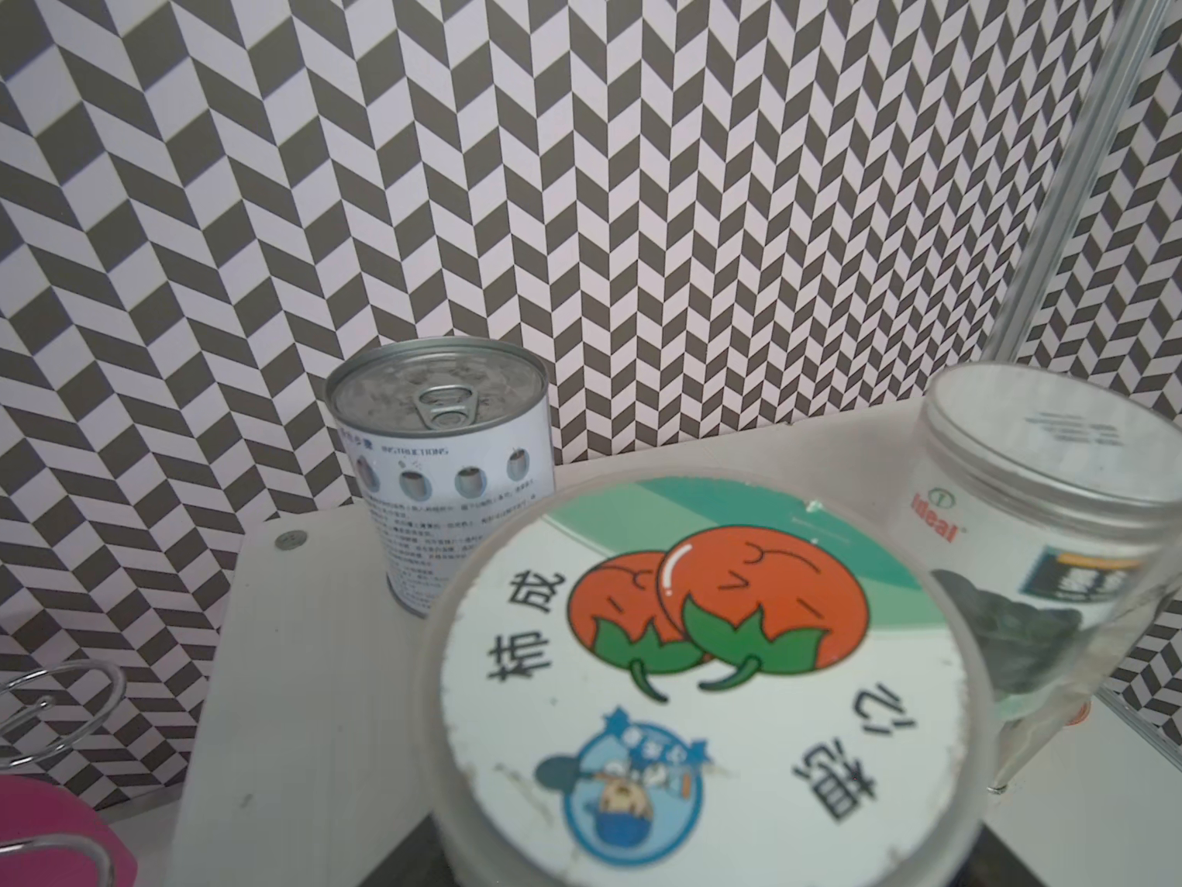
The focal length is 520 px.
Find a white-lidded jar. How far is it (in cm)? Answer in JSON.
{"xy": [703, 725], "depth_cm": 7.2}
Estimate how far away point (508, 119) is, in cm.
36.0
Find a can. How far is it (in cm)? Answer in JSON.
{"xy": [439, 408], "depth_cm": 18.1}
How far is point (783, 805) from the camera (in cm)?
6.5
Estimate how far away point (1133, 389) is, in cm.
60.7
